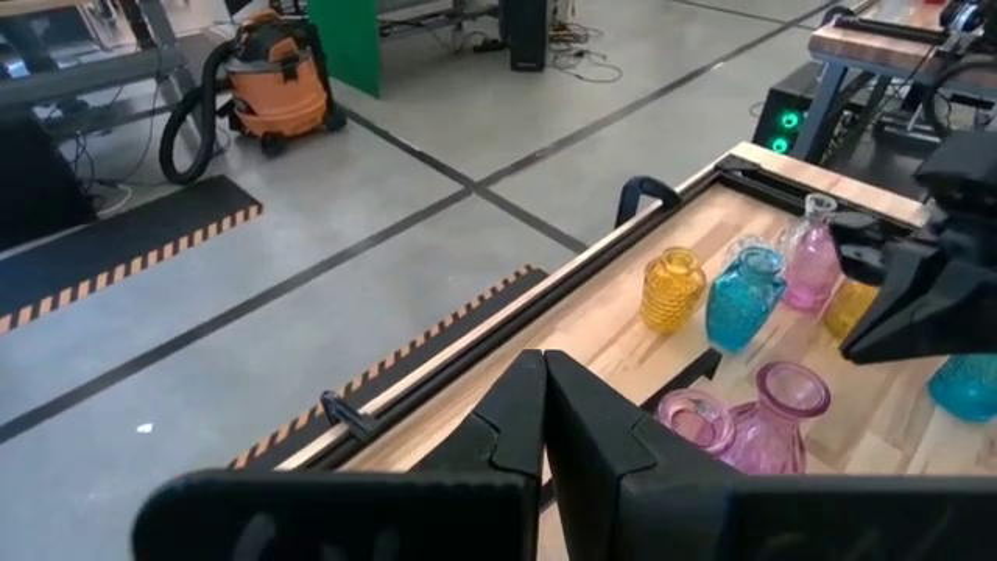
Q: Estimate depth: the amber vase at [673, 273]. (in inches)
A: 23.3 in.
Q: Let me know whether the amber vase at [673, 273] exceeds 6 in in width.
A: Nope.
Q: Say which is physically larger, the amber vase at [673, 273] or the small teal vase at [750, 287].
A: The small teal vase.
